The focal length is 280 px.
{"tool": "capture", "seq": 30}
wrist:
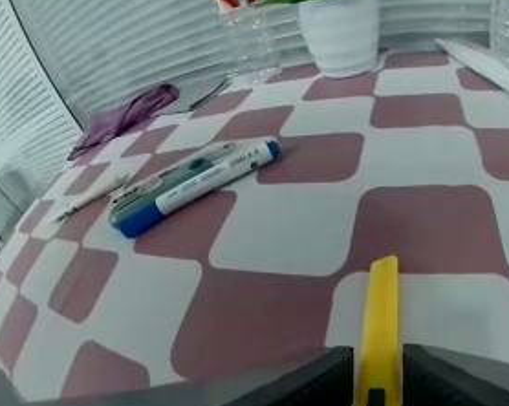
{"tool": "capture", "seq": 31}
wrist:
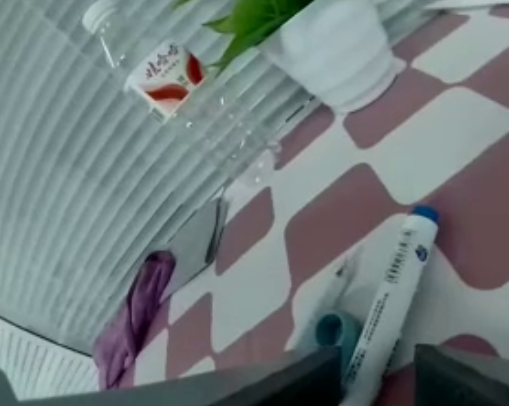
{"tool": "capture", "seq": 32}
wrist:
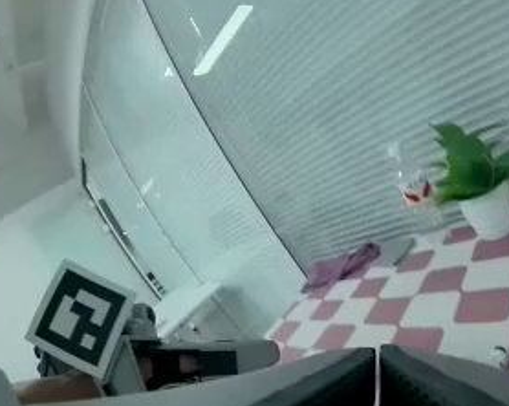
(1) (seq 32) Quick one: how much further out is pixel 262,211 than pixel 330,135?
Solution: Around 35.0 centimeters
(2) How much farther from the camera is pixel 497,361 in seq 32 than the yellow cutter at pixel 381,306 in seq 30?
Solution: 7.0 centimeters
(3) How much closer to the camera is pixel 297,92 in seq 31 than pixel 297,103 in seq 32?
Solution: 37.8 centimeters
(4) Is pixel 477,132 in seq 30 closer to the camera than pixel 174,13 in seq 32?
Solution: Yes
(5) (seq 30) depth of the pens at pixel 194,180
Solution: Around 24.3 centimeters
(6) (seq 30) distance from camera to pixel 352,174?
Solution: Around 18.7 centimeters
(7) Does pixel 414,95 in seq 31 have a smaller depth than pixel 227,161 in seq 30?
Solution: Yes
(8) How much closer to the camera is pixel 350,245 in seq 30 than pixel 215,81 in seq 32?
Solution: 78.6 centimeters
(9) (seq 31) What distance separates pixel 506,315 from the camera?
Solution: Around 6.6 centimeters
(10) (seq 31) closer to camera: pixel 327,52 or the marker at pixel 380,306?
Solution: The marker at pixel 380,306
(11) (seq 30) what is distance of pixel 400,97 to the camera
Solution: Around 23.9 centimeters
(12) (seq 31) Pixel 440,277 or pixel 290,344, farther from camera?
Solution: Pixel 290,344
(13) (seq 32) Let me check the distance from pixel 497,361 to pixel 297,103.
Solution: Around 71.2 centimeters
